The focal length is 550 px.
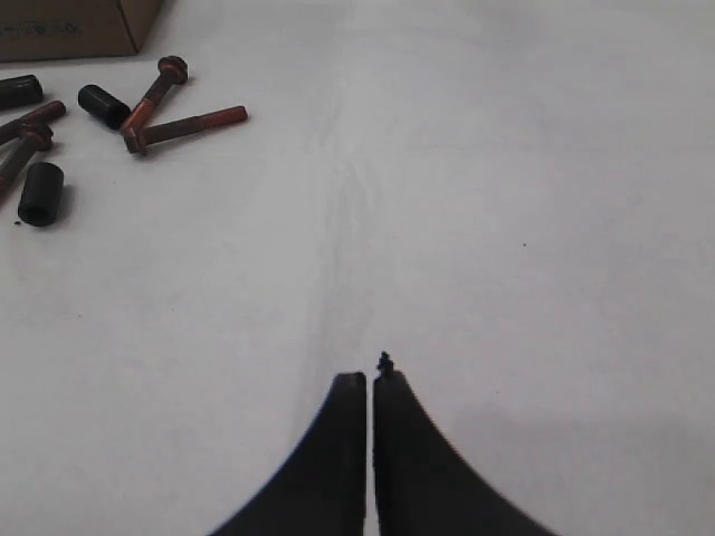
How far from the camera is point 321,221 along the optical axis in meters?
0.30

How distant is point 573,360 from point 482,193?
0.11m

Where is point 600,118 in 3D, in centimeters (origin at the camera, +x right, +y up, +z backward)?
(15.0, 7.9, -35.0)

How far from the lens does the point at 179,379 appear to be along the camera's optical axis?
238 millimetres

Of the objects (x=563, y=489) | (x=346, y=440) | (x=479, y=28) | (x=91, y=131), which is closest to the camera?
(x=346, y=440)

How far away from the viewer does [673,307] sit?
0.25 metres

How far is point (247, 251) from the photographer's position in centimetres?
28.6

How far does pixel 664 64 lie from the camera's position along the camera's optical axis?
389mm

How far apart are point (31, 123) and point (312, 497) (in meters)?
0.36

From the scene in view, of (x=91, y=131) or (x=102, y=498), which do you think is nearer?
(x=102, y=498)

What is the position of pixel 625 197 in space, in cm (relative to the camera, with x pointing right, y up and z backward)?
(14.3, 2.6, -30.2)

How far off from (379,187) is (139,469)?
7.23 inches

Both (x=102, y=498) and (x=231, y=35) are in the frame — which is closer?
(x=102, y=498)

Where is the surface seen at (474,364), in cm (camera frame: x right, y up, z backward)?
(4.8, -5.2, -23.7)

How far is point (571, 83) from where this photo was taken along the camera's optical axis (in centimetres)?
37.8

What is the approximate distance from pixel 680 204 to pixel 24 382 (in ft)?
1.09

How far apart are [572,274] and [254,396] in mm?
159

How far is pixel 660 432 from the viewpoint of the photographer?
214 millimetres

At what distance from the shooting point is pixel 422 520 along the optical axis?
0.07 metres

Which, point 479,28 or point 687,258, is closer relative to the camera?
point 687,258

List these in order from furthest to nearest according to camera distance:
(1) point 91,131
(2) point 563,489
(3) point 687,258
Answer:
1. (1) point 91,131
2. (3) point 687,258
3. (2) point 563,489

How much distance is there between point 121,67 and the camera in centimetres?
41.7

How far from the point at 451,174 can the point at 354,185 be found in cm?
5.7
